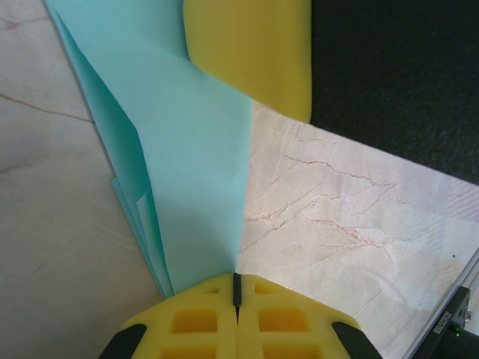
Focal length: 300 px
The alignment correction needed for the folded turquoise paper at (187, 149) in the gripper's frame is 13 mm left and 47 mm up.
